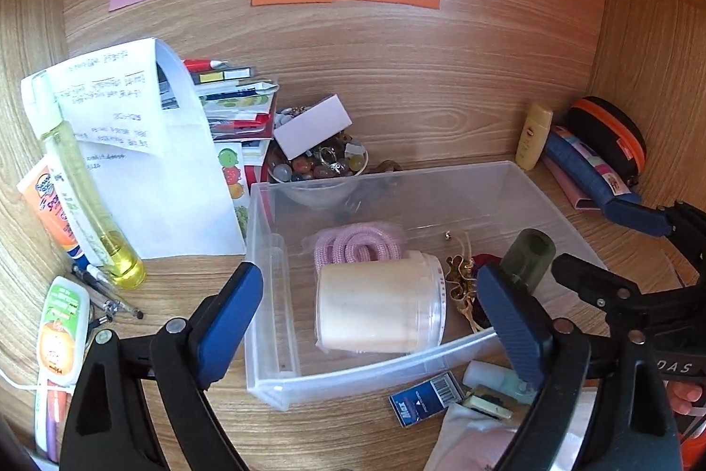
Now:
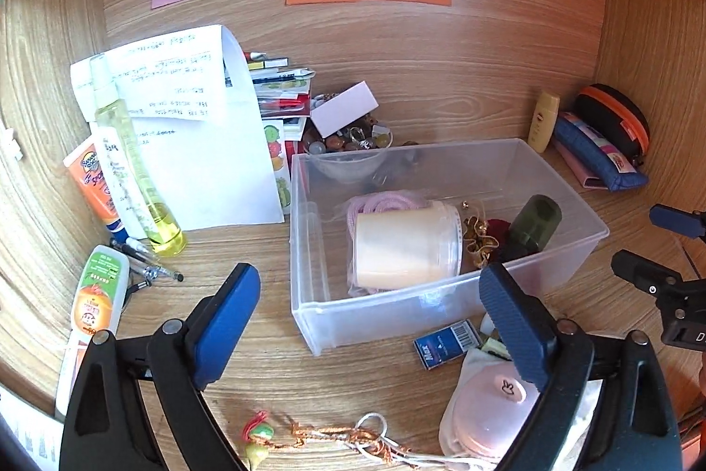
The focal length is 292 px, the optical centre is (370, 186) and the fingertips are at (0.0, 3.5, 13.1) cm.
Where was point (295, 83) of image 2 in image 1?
[256, 99]
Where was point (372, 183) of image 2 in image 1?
[344, 210]
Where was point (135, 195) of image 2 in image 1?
[87, 227]
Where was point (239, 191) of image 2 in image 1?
[196, 220]
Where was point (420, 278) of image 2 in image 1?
[395, 343]
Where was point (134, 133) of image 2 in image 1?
[81, 157]
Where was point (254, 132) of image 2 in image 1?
[206, 158]
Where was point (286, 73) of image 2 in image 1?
[247, 86]
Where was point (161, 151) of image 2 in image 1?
[112, 175]
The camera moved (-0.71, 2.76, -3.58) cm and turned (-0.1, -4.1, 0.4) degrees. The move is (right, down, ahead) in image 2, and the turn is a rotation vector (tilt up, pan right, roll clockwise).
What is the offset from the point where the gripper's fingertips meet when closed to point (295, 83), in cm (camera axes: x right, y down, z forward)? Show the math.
In image 1: (256, 99)
Lens distortion: too large to triangulate
Depth ≈ 26.1 cm
Right of the camera ≈ -7.2 cm
Down from the camera ≈ -9.9 cm
Offset = (right, down, depth) - fingertips = (-7.2, -9.9, 26.1) - (0.0, 3.5, 13.1) = (-7.2, -13.4, 13.0) cm
Between the fingers? no
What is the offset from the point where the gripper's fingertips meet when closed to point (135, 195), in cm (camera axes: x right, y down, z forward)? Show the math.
In image 1: (87, 227)
Lens distortion: too large to triangulate
Depth ≈ 20.6 cm
Right of the camera ≈ -21.9 cm
Down from the camera ≈ 0.8 cm
Offset = (right, down, depth) - fingertips = (-21.9, 0.8, 20.6) - (0.0, 3.5, 13.1) = (-21.9, -2.7, 7.5) cm
Between the fingers? no
